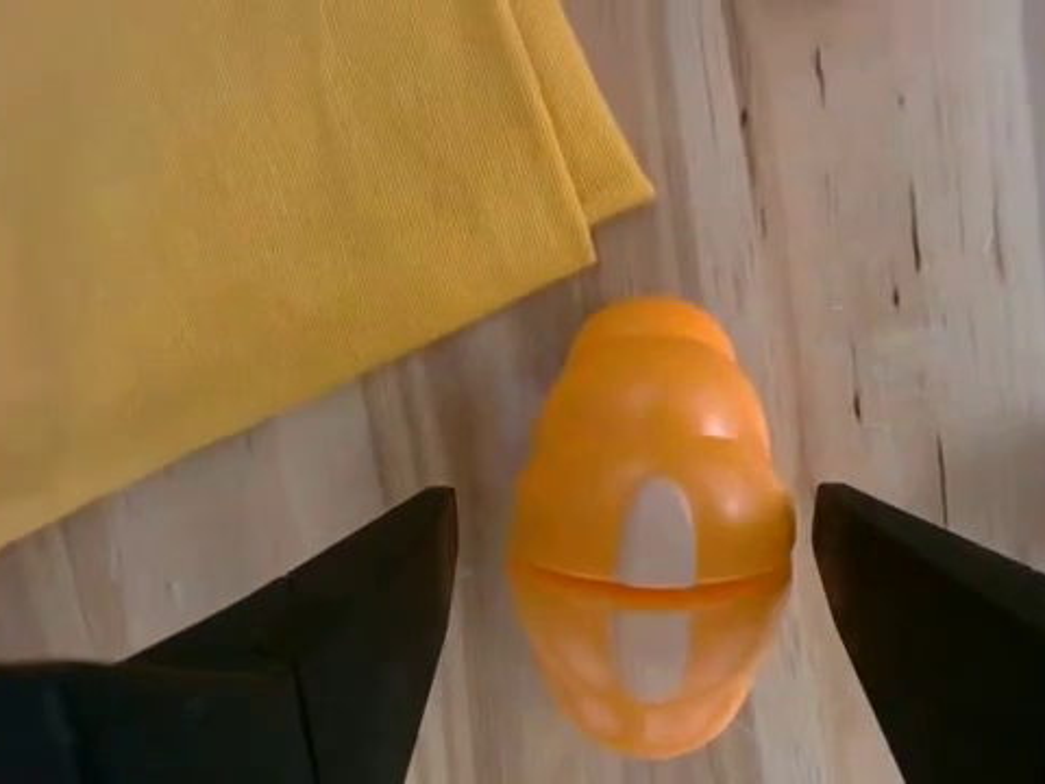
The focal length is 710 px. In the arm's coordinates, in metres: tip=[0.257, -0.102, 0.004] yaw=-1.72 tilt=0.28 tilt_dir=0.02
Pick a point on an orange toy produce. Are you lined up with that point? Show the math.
Orange toy produce: pixel (654, 534)
Where the gripper would land: (646, 513)
Offset right in the picture ~ 0.001 m
Offset up in the picture ~ 0.002 m
Picture right, in the arm's axes = (cos(yaw), sin(yaw)) = (cos(-1.72), sin(-1.72)) = (-0.149, -0.989)
Picture up, in the arm's axes = (-sin(yaw), cos(yaw)) = (0.989, -0.149)
Move = offset right * picture right + offset up * picture up = 0.001 * (-0.149, -0.989) + 0.002 * (0.989, -0.149) = (0.002, -0.001) m
Goal = tip + move = (0.257, -0.102) + (0.002, -0.001) = (0.259, -0.103) m
Length of the move = sqrt(0.002**2 + (-0.001)**2) = 0.002 m
Lined up (within 0.02 m)? 0.002 < 0.02, so yes
